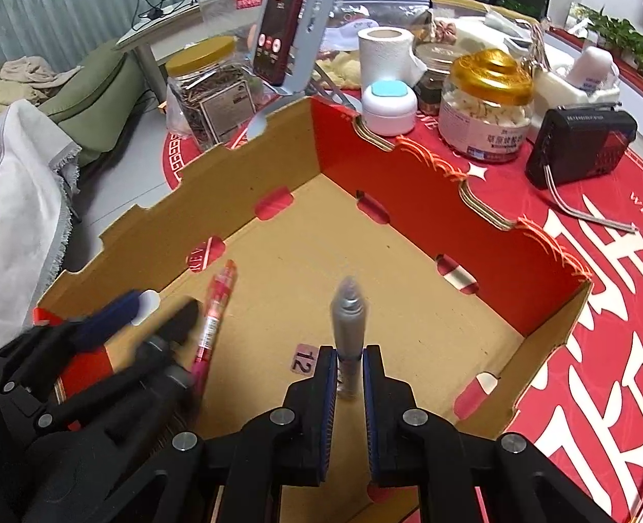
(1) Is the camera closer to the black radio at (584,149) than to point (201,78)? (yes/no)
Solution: yes
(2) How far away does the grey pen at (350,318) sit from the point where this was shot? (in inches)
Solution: 3.6 inches
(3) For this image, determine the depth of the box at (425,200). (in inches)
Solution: 8.0 inches
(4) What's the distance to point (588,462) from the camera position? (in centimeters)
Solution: 12.9 centimeters
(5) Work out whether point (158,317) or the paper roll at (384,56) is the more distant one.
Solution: the paper roll at (384,56)
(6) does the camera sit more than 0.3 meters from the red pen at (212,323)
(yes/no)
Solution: no
